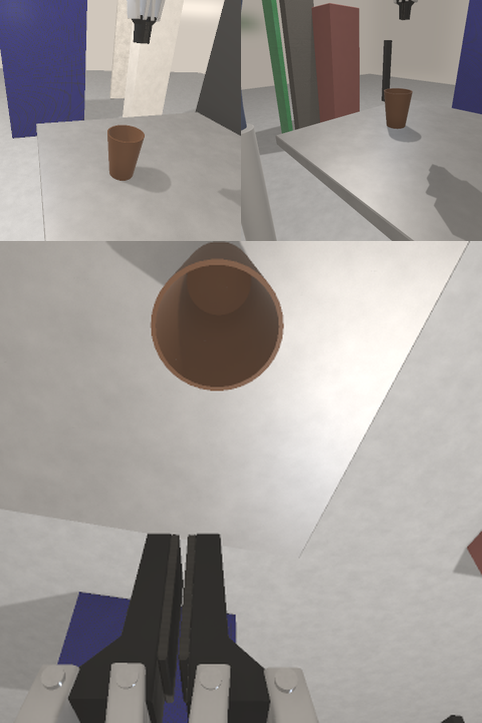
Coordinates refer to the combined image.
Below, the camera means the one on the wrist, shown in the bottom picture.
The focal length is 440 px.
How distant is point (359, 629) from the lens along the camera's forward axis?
188.6cm

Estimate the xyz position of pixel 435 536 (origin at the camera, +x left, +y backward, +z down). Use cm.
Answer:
(-65.3, -151.7, 18.2)

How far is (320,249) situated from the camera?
0.349m

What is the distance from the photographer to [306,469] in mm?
492

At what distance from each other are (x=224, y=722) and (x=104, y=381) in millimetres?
384

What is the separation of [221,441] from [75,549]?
1233 mm

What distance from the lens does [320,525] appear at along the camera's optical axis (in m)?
1.470

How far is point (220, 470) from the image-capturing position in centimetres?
48.9

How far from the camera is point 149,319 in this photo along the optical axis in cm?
37.8

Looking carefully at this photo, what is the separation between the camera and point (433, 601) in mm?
1763

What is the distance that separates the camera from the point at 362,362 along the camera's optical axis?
0.412 metres

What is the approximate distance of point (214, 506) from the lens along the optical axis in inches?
20.67

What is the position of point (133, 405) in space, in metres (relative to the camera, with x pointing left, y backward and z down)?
(0.109, -0.432, -0.078)

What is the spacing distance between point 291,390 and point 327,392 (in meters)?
0.035

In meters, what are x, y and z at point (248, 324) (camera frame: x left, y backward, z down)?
(-0.005, -0.341, -0.123)
